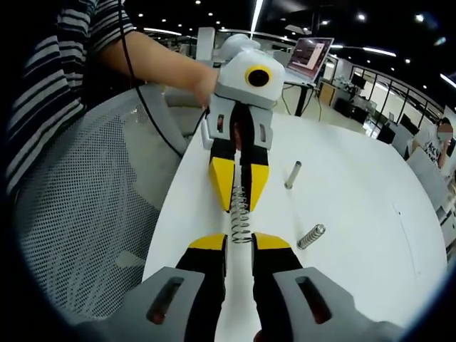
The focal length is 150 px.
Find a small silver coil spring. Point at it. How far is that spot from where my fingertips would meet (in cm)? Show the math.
Where the fingertips would meet: at (239, 237), depth ≈ 12.5 cm
Small silver coil spring: at (241, 235), depth ≈ 12.2 cm
Forward = object depth - fingertip depth = 12.2 - 12.5 = -0.3 cm
Right of the fingertips ≈ 0.2 cm
Down from the fingertips ≈ -0.4 cm
Distance = sqrt(forward^2 + right^2 + down^2) = sqrt((-0.3)^2 + 0.2^2 + (-0.4)^2) = 0.5 cm
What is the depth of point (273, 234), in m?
0.202
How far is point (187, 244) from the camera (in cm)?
17.9
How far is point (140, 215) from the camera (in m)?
0.200
